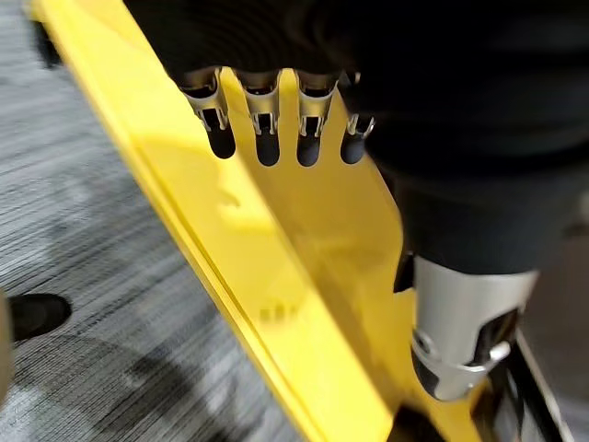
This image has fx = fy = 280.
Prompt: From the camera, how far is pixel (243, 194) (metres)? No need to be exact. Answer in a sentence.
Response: It's roughly 0.45 metres from the lens.

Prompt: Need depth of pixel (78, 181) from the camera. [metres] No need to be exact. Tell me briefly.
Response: Somewhere near 0.53 metres.

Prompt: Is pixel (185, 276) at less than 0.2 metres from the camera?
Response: No.

